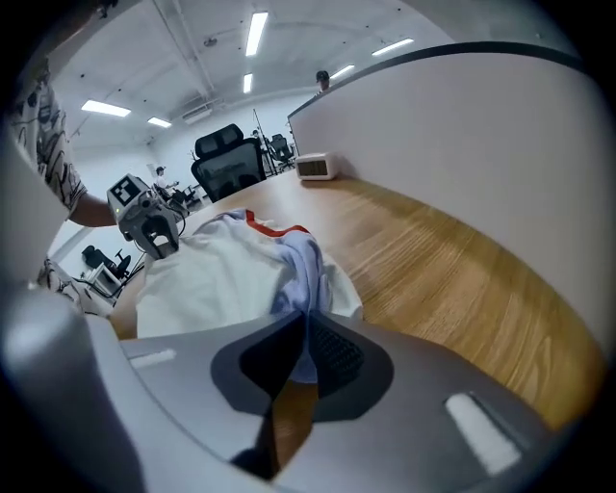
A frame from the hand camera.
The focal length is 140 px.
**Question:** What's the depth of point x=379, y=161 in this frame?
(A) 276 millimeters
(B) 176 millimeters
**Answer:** A

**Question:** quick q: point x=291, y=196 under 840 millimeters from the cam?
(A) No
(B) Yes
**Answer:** B

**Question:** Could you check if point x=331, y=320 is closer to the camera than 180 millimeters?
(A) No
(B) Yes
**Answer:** B

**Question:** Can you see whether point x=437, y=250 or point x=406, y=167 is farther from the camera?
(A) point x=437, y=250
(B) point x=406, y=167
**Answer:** B

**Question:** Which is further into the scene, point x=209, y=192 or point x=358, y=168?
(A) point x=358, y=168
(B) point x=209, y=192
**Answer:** B

